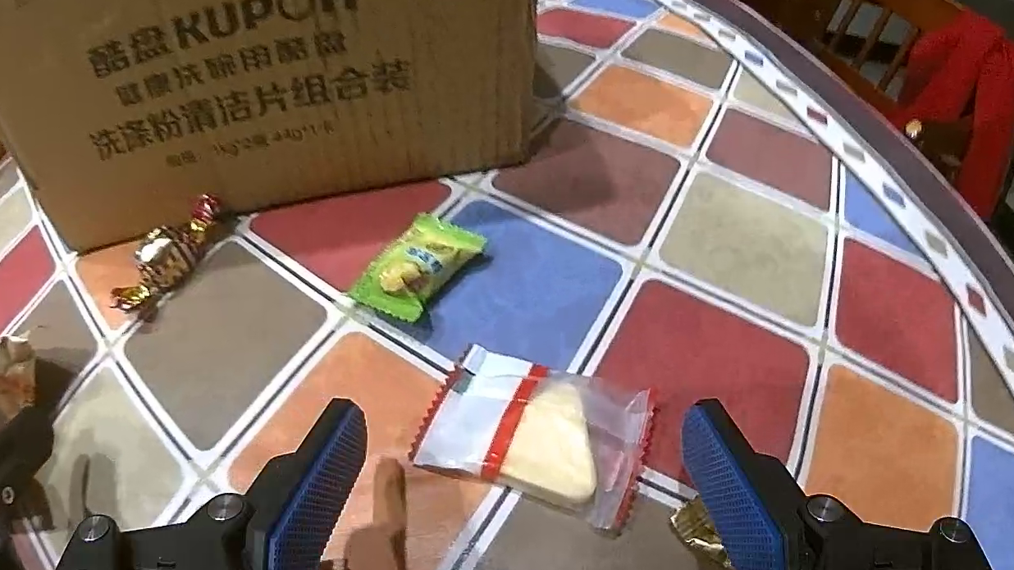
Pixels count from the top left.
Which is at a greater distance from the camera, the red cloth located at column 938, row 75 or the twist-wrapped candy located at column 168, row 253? The more distant is the red cloth.
